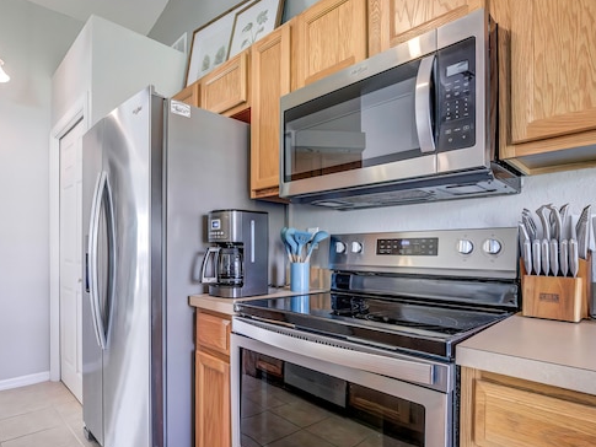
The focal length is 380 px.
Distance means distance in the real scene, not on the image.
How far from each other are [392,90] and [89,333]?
1.93 metres

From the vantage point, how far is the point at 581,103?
3.26 ft

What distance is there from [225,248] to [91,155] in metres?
1.01

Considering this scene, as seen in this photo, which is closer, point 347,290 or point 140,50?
point 347,290

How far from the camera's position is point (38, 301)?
118 inches

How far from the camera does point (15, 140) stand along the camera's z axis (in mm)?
2950

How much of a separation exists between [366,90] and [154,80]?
1.98 m

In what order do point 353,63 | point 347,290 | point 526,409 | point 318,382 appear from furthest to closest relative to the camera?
point 347,290 > point 353,63 > point 318,382 > point 526,409

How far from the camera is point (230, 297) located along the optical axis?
1.56 m

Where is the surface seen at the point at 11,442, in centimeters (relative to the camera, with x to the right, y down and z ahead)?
(-161, 123, 203)

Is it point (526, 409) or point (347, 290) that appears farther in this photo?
point (347, 290)

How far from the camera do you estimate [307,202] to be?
1708 mm

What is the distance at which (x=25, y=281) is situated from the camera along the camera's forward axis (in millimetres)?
2957

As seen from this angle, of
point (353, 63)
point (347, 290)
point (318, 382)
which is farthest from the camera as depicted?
point (347, 290)

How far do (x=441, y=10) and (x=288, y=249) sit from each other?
1.13 metres

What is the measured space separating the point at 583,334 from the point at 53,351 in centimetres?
348

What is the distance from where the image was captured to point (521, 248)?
1.23m

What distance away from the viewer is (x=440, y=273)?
145cm

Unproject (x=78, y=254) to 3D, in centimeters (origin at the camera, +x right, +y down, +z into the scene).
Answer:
(-162, 23, 270)

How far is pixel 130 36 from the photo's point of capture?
2.58m

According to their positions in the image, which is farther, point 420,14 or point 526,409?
point 420,14

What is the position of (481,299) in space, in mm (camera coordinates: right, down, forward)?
(617, 257, 1345)

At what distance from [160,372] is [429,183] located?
4.17 feet
